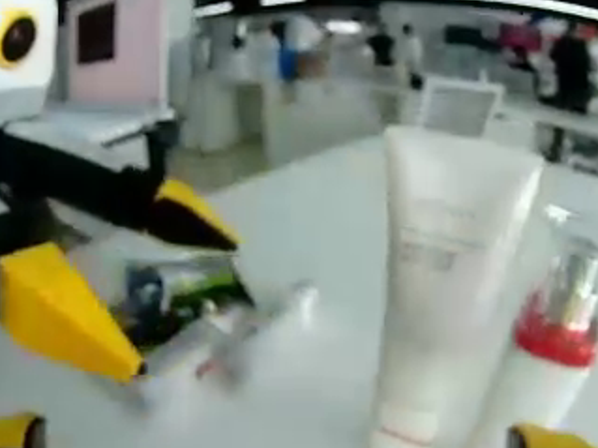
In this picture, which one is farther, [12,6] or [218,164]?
[218,164]

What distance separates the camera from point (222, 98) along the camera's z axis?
127.47 inches

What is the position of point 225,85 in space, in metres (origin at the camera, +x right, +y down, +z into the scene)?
(-0.607, -1.184, 3.197)

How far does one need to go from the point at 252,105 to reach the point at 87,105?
2.647m

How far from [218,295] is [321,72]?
2762 millimetres

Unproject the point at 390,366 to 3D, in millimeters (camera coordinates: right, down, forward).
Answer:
(45, 68, 178)

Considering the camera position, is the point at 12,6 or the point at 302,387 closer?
the point at 12,6

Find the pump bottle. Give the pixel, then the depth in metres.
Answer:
(557, 338), 0.120 metres

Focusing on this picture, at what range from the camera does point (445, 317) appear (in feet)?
0.501

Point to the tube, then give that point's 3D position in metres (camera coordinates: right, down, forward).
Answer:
(450, 289), at (0.061, 0.025, 0.149)

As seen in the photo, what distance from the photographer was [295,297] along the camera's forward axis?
1.064 ft

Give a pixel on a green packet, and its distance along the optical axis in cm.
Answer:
(180, 283), 38.1 cm

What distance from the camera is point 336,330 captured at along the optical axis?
1.062 ft

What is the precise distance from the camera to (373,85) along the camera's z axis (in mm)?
2473

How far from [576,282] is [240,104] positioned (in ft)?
11.040

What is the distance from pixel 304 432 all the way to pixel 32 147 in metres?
0.226

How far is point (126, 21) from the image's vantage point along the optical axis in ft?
1.827

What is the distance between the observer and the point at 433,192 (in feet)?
0.472

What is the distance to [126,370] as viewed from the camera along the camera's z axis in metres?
0.088

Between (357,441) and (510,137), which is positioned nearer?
(357,441)
